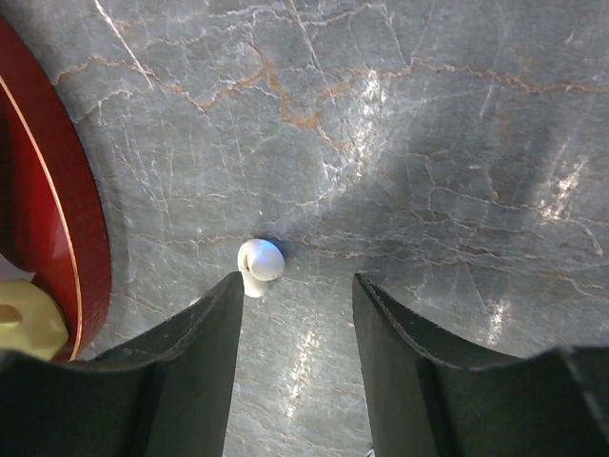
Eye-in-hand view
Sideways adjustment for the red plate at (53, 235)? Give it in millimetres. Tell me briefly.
Should be 164 mm to the left.
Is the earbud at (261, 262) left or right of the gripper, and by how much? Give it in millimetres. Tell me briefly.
Estimate: 16 mm to the left.
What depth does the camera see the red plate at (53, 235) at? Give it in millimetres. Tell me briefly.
About 247 mm from the camera.
